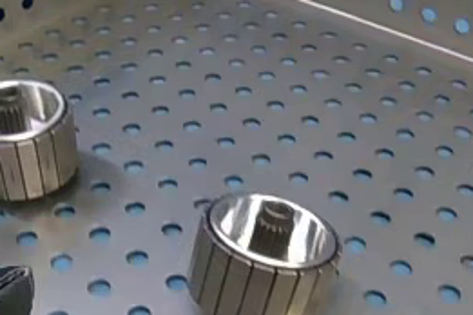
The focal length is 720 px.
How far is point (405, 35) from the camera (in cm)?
29.9
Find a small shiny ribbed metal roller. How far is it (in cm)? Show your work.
Pixel: (15, 131)
Endpoints: (5, 82), (28, 198)
Span in the image = sqrt((28 - 5)^2 + (198 - 82)^2) = 118 px
True span: about 3.6 cm
Distance from the camera = focal length * true span / span in the image = 720 * 3.6 / 118 = 22.0 cm
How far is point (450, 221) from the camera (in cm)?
21.4
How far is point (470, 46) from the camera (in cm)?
28.4
